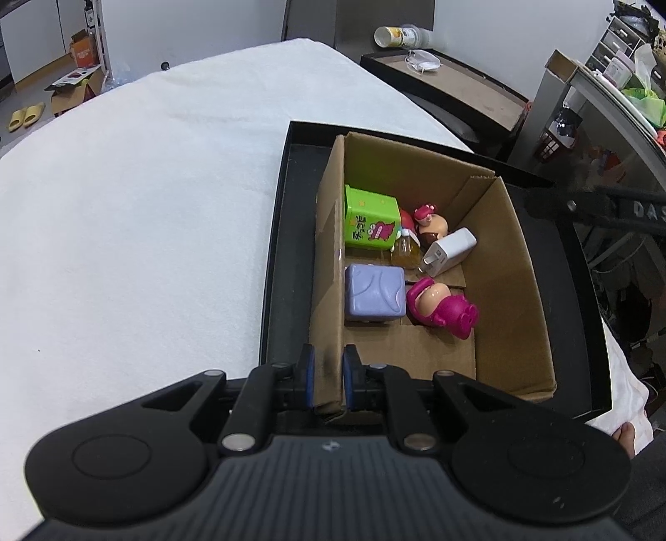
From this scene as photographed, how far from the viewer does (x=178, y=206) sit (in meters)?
0.287

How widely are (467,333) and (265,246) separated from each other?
19.2cm

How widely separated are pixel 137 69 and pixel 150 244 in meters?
1.383

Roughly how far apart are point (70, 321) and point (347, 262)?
0.268 metres

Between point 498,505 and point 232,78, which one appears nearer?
point 498,505

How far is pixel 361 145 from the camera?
233mm

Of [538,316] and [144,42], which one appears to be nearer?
[538,316]

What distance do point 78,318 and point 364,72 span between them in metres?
0.601

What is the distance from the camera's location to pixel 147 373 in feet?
0.680

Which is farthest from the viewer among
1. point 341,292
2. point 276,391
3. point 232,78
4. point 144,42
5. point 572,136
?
point 144,42

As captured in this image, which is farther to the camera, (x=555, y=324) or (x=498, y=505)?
(x=555, y=324)

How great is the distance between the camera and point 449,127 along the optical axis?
49.9 centimetres

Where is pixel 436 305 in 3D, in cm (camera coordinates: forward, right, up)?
(23.5, 8.4, -2.1)

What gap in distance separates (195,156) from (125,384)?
0.264 metres

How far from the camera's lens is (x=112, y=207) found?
0.893 feet

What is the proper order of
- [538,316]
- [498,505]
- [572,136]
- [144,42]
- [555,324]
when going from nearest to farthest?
1. [498,505]
2. [538,316]
3. [555,324]
4. [572,136]
5. [144,42]

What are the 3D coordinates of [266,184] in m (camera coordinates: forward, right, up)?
(0.320, -0.069, 0.102)

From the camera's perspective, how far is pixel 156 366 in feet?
0.696

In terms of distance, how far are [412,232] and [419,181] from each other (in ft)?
0.155

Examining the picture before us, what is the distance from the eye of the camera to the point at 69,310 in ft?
0.697

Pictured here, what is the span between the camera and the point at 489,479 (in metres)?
0.044

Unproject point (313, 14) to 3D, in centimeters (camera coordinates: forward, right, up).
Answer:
(103.8, -7.9, 121.3)

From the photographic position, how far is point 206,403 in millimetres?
75
